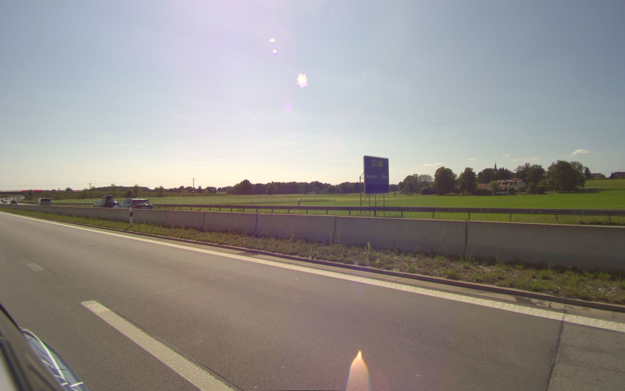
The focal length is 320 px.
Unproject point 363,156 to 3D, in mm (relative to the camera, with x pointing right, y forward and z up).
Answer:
(3906, 22941, 2616)

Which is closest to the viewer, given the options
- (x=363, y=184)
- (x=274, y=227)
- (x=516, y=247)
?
(x=516, y=247)

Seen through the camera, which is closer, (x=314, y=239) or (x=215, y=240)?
(x=314, y=239)

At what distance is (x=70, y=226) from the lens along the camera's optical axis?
19437mm

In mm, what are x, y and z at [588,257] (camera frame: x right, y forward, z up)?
(4831, 5590, -1048)

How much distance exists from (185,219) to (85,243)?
3954mm

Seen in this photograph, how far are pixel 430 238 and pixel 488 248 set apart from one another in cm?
119

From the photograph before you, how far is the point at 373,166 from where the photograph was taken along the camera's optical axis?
23.9 m

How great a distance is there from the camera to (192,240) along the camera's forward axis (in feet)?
39.1

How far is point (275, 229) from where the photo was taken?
10795 mm

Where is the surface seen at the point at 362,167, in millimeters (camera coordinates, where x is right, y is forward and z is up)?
(3890, 22872, 1815)

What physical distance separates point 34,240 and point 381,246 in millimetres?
13356

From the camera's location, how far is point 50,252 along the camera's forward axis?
9.51 m

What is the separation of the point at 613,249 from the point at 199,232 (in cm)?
1242

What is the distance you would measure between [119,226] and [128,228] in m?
1.72

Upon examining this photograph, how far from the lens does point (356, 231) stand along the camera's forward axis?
8736 mm

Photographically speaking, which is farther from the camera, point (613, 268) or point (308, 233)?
point (308, 233)

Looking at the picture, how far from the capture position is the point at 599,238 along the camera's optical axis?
18.2 feet

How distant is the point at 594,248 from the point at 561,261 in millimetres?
520

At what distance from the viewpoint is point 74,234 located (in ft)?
49.2

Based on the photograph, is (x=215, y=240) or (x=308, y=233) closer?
(x=308, y=233)

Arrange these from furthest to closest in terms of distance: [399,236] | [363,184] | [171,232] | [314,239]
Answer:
[363,184] > [171,232] > [314,239] > [399,236]

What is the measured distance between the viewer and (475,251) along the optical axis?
673 cm
